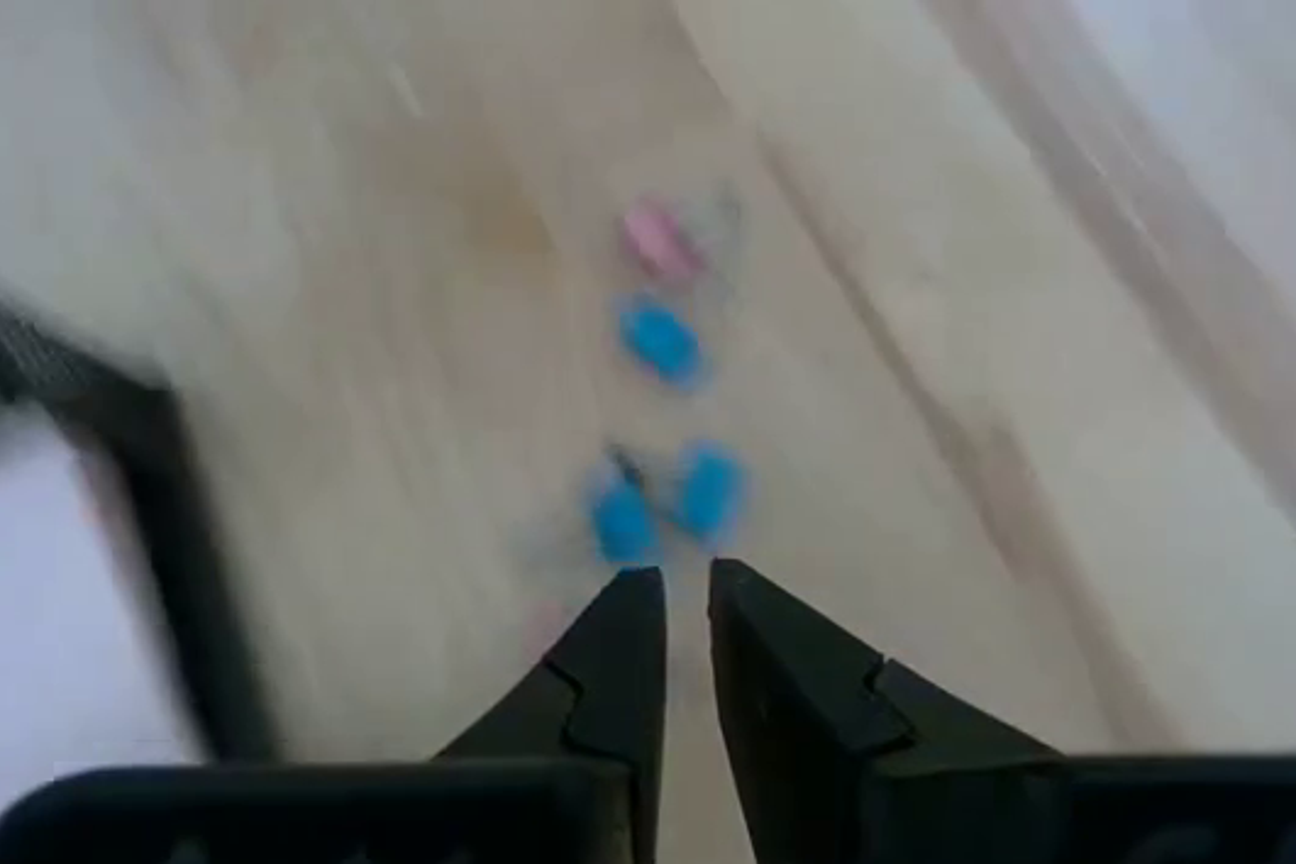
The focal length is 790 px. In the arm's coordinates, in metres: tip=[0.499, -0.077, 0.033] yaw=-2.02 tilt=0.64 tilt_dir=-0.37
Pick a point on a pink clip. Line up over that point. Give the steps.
Pink clip: pixel (652, 230)
Spot straight below the gripper: (674, 608)
Error right in the image ≈ -0.003 m
Error up in the image ≈ 0.074 m
Image right, in the arm's axes = (cos(yaw), sin(yaw)) = (cos(-2.02), sin(-2.02)) = (-0.434, -0.901)
Image up, in the arm's axes = (-sin(yaw), cos(yaw)) = (0.901, -0.434)
Move = error right × image right + error up × image up = -0.003 × (-0.434, -0.901) + 0.074 × (0.901, -0.434) = (0.068, -0.029) m
New position = tip + move = (0.499, -0.077) + (0.068, -0.029) = (0.567, -0.106) m
Length of the move = √(0.068² + (-0.029)²) = 0.074 m
Already lined up (within 0.02 m)? 0.074 ≥ 0.02, so no
